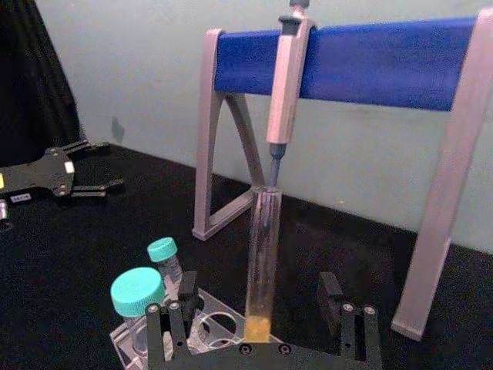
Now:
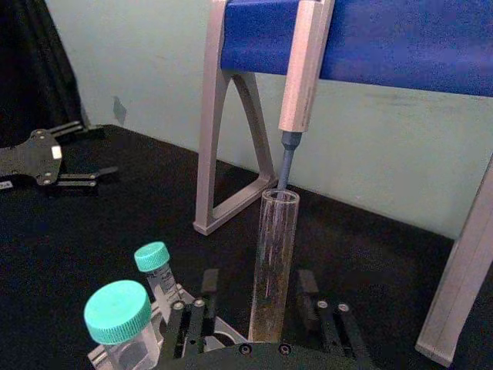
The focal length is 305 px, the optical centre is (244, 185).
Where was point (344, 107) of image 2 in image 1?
[325, 121]
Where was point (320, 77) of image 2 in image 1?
[300, 96]
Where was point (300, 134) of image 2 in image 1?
[285, 145]
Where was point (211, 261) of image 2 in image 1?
[209, 263]
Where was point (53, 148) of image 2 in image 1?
[66, 163]
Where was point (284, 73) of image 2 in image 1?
[269, 93]
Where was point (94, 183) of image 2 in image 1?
[104, 193]
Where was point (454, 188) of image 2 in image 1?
[424, 190]
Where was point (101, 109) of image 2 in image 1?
[99, 129]
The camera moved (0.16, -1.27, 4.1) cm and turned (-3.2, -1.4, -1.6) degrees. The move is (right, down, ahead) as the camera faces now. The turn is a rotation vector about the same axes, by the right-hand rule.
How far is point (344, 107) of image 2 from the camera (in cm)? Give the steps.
In image 1: (325, 121)
Lens distortion: small
Without the rotation = (325, 121) rotated by (3.2, 1.4, 1.6) degrees = (336, 105)
Disparity in x = 336 - 344 = -8 px, too small to triangulate
Depth ~ 39.3 cm
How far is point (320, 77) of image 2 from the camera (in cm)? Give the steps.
In image 1: (300, 96)
Lens distortion: small
Without the rotation = (300, 96) rotated by (3.2, 1.4, 1.6) degrees = (312, 78)
Disparity in x = 312 - 320 = -8 px, too small to triangulate
Depth ~ 26.5 cm
